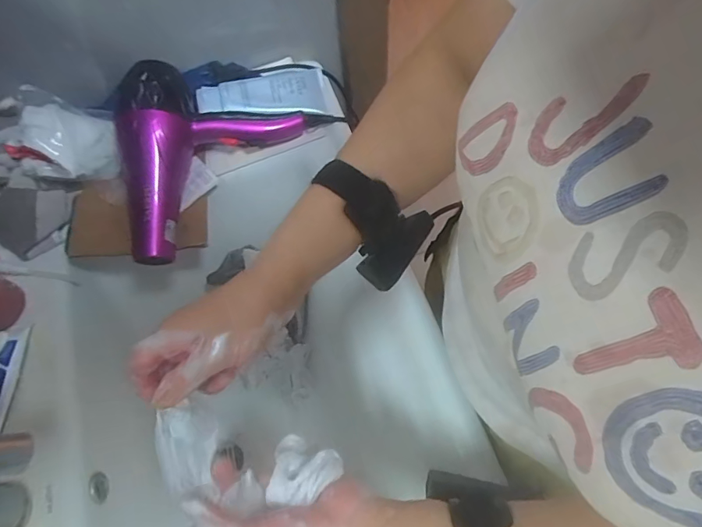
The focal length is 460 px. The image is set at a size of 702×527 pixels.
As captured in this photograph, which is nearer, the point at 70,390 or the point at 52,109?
the point at 70,390

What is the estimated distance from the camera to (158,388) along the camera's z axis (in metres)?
0.32

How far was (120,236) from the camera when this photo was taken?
1.782 feet

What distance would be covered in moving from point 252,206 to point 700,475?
1.787 ft

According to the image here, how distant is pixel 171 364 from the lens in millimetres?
334

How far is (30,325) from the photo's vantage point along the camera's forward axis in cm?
50.6

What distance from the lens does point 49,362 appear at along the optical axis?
50.5 centimetres

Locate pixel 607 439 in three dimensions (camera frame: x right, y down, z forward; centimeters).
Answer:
(8.4, 5.8, 15.0)

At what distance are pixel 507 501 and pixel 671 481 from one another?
180mm

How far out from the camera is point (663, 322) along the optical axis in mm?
135

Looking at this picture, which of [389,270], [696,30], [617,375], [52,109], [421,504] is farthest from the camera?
[52,109]

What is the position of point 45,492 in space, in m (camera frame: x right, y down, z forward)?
(-0.289, 0.216, 0.431)

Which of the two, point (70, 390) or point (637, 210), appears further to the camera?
point (70, 390)

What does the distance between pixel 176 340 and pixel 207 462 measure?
0.10 metres

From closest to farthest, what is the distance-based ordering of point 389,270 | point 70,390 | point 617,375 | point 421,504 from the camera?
point 617,375
point 421,504
point 389,270
point 70,390

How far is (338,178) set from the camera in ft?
1.08

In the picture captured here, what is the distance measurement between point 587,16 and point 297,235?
0.22m

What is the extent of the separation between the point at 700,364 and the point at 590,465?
0.173 ft

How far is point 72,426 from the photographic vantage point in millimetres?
489

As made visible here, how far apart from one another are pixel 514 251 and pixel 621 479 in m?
0.09

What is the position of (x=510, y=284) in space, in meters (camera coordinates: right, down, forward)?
(0.065, 0.009, 0.186)

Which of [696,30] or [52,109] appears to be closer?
[696,30]

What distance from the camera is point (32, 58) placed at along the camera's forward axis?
53.9 centimetres
